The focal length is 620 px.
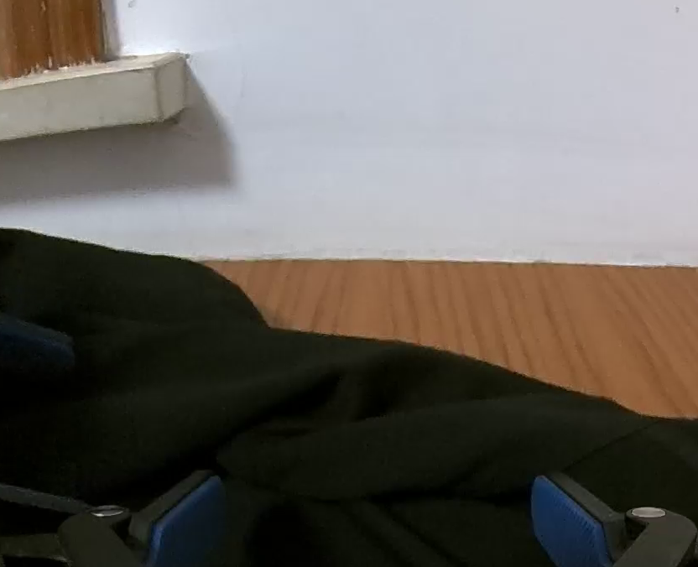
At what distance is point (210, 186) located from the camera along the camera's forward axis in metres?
0.36

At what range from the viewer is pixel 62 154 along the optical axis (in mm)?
352

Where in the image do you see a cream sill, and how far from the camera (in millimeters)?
[29,105], 287 millimeters

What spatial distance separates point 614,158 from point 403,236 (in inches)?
5.58

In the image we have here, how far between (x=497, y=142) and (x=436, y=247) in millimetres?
78

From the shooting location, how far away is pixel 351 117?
356 millimetres

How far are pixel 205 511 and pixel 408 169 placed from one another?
28.8cm

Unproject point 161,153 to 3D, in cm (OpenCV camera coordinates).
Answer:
(-11.0, -7.8, 35.2)

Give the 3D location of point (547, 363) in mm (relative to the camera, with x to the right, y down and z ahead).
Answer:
(93, 37, 282)

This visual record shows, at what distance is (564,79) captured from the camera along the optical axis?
0.34 m

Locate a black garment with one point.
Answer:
[450, 391]

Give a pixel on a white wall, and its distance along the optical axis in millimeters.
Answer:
(533, 21), 326 millimeters

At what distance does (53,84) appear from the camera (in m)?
0.28

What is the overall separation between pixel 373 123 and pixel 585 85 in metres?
0.13

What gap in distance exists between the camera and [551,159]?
363 mm

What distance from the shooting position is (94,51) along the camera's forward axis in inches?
12.26

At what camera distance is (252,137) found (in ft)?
1.16
